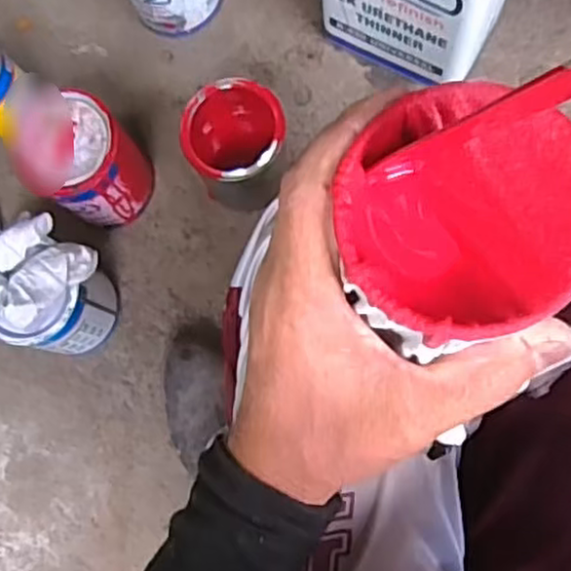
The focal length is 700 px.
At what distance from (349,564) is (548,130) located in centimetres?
22.5

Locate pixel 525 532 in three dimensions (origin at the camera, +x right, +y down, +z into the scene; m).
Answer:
(0.130, 0.135, 0.378)

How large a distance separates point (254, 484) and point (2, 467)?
0.605 m

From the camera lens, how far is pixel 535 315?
214mm

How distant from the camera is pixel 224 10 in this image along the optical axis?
2.753ft

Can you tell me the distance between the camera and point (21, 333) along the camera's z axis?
2.110 ft

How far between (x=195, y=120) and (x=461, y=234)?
0.504m

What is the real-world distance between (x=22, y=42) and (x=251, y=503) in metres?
0.762

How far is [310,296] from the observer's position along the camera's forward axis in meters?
0.233

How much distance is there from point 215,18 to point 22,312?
421mm

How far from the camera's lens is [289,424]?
24.8 cm

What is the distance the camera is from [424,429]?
0.234 meters

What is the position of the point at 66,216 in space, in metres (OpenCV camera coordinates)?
(-0.239, -0.072, 0.763)

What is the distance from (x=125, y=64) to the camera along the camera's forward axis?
836 millimetres

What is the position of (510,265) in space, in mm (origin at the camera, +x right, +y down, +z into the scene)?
(70, -5, 225)

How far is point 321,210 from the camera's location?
232mm

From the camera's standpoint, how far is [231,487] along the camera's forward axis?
263 mm
